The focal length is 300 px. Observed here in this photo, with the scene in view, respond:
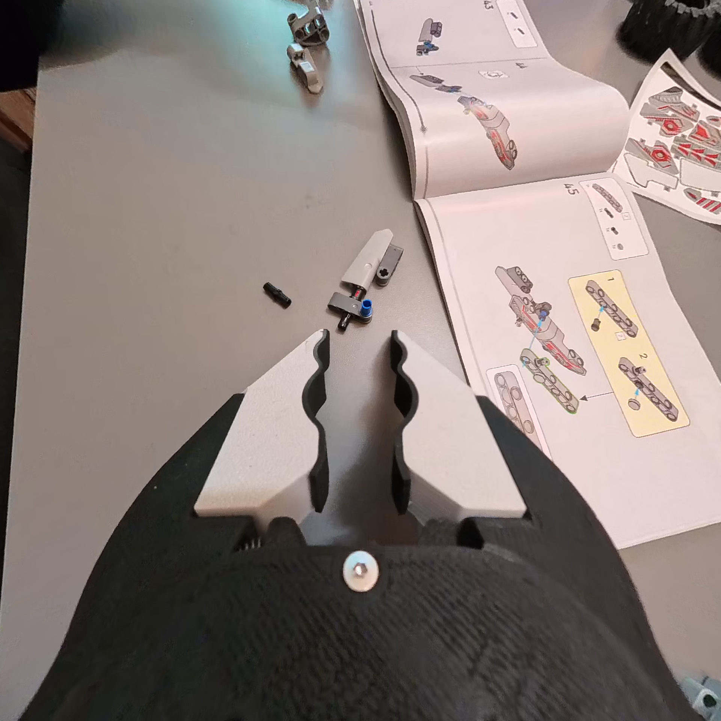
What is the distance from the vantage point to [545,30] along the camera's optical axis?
0.746ft

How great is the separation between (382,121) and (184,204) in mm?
136

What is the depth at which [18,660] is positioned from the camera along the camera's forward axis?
11.5 centimetres

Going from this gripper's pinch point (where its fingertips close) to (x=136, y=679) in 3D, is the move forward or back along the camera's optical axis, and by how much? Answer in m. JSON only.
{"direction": "back", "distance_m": 0.114}

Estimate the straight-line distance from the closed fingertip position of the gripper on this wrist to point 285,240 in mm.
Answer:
70

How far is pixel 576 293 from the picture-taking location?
0.544 ft

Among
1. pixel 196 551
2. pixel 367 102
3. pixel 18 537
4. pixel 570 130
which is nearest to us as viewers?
pixel 196 551

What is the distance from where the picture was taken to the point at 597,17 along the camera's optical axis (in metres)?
0.233

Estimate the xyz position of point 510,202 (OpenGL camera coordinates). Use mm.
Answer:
(88, 93, -178)

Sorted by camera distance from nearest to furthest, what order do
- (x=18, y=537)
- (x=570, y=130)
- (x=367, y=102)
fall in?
(x=18, y=537), (x=570, y=130), (x=367, y=102)

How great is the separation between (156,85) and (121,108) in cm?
2.8

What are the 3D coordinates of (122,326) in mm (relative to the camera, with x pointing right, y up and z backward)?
(-120, 17, -153)

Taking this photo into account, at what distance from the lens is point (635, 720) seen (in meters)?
0.037

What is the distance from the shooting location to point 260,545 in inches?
2.61

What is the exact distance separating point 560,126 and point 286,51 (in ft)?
0.622

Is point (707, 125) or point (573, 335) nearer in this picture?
point (573, 335)

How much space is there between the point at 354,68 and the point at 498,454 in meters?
0.266

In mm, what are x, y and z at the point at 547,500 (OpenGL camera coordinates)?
(40, -30, -64)

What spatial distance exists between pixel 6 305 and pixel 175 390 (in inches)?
4.44

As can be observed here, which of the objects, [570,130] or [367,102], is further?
[367,102]

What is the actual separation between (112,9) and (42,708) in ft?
1.217

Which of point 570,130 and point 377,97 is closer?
point 570,130

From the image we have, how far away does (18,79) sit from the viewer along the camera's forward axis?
0.216 meters

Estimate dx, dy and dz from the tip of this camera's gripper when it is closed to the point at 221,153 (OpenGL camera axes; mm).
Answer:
(-85, 112, -33)

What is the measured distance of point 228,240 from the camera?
6.65 inches

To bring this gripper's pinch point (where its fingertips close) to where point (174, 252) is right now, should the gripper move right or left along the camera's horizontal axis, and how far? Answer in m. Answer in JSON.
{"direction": "left", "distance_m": 0.102}

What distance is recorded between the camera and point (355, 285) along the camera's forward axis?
161 millimetres
